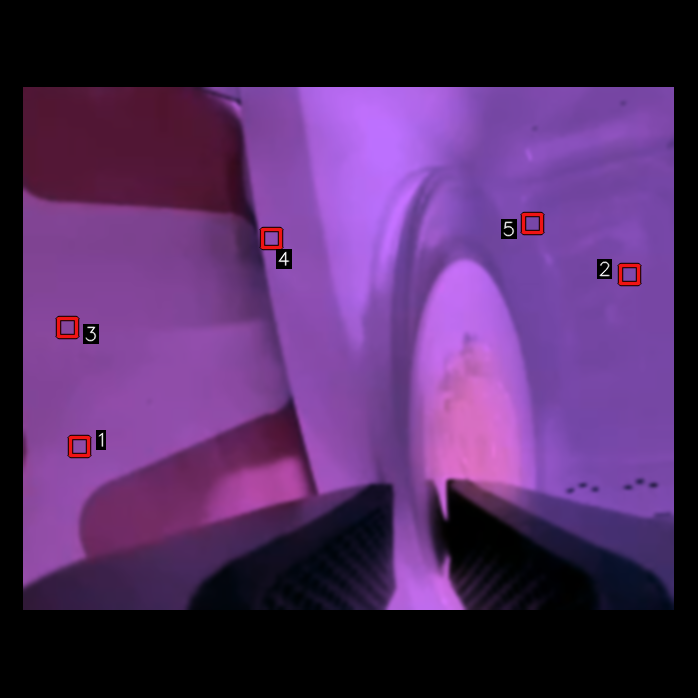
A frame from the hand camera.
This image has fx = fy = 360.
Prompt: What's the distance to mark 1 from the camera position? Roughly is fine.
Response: 96 millimetres

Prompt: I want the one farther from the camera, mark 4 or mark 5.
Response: mark 5

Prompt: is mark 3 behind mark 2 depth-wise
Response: no

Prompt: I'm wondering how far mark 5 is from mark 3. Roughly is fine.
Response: 316 millimetres

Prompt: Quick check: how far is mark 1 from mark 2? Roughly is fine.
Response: 351 millimetres

